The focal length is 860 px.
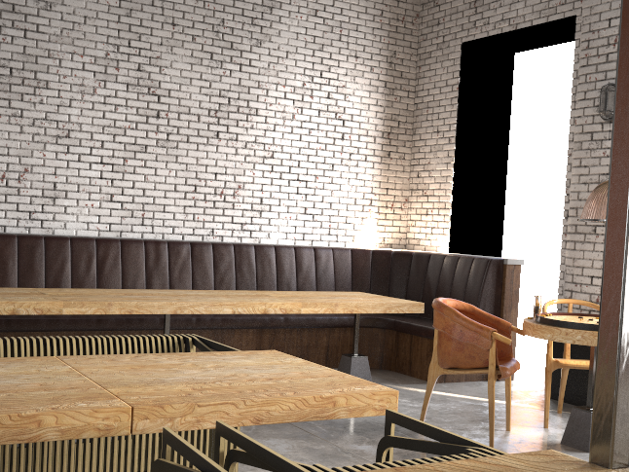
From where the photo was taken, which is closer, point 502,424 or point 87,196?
point 502,424

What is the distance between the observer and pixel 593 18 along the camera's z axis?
7066mm

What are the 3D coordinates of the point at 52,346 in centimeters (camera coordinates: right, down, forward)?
(-128, 54, 424)

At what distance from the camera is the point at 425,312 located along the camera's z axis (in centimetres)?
850

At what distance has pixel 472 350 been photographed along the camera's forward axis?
5496 mm

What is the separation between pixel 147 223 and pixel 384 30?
3409mm

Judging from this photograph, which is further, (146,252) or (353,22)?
(353,22)

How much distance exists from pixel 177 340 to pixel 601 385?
3629 mm

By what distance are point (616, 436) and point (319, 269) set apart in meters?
7.51

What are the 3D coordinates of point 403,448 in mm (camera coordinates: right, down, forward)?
(293, 698, 2810)

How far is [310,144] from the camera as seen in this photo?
358 inches

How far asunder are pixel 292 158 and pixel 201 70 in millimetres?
1299

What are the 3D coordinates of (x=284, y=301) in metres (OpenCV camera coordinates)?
(-0.23, 0.50, 6.62)

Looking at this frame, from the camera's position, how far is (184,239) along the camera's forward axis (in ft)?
27.4

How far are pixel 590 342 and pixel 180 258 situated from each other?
13.2 ft

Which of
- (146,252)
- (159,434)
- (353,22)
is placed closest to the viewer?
(159,434)

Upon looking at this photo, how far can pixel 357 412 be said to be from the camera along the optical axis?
3053mm

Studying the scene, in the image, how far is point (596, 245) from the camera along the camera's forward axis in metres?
6.91

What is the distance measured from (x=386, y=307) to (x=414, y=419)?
417 centimetres

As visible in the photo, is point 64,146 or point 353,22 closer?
point 64,146

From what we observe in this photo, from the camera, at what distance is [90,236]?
25.0ft

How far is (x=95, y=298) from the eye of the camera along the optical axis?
604 cm

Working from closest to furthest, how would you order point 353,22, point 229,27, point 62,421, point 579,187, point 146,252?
point 62,421 < point 579,187 < point 146,252 < point 229,27 < point 353,22
